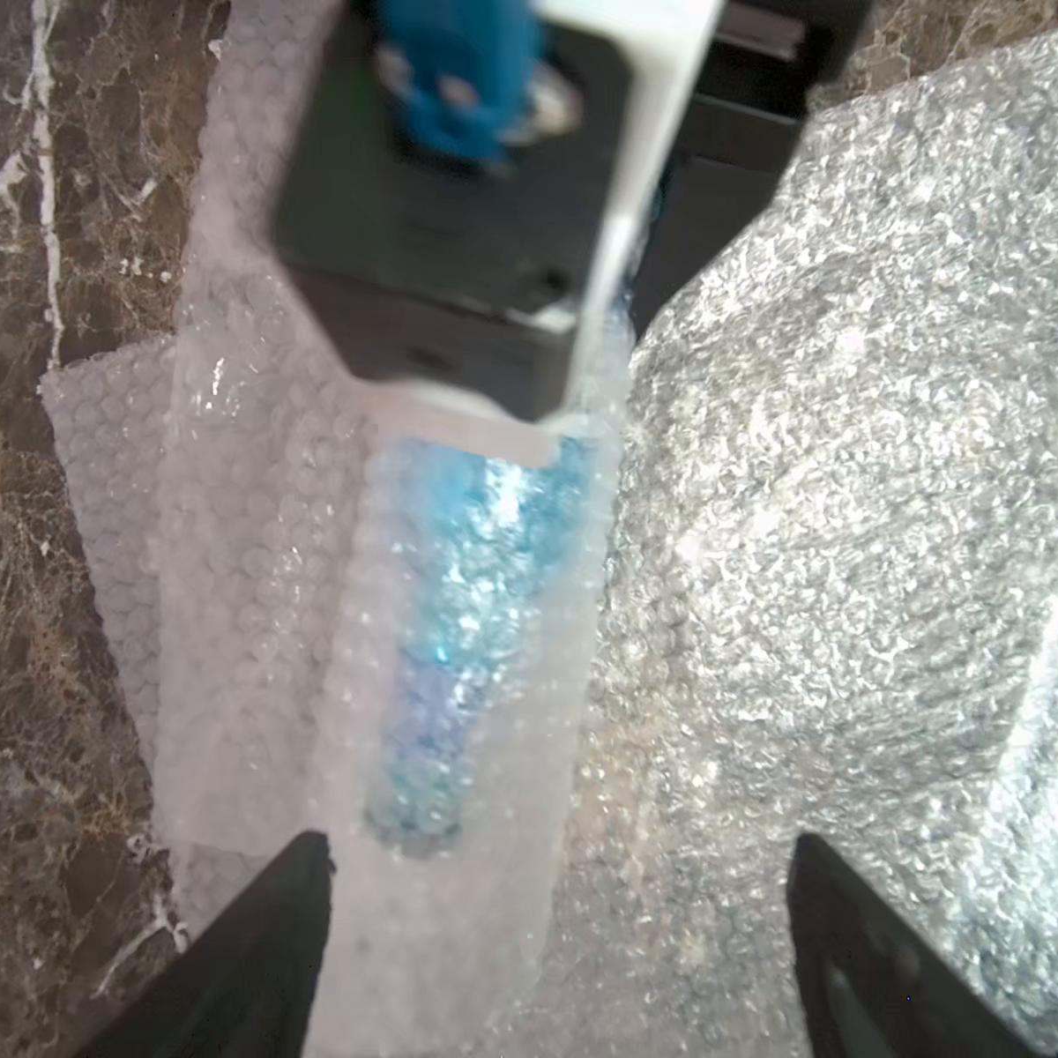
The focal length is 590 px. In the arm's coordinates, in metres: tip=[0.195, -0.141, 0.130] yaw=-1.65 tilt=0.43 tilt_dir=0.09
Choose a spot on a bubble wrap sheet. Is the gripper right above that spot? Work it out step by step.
Bubble wrap sheet: pixel (874, 549)
Spot straight below the gripper: (582, 664)
Error right in the picture ~ 0.102 m
Error up in the picture ~ 0.037 m
Picture right, in the arm's axes = (cos(yaw), sin(yaw)) = (cos(-1.65), sin(-1.65)) = (-0.079, -0.997)
Picture up, in the arm's axes = (-sin(yaw), cos(yaw)) = (0.997, -0.079)
Move = error right * picture right + error up * picture up = 0.102 * (-0.079, -0.997) + 0.037 * (0.997, -0.079) = (0.029, -0.105) m
Goal = tip + move = (0.195, -0.141) + (0.029, -0.105) = (0.224, -0.246) m
Length of the move = sqrt(0.029**2 + (-0.105)**2) = 0.109 m
Lined up (within 0.02 m)? 0.109 >= 0.02, so no
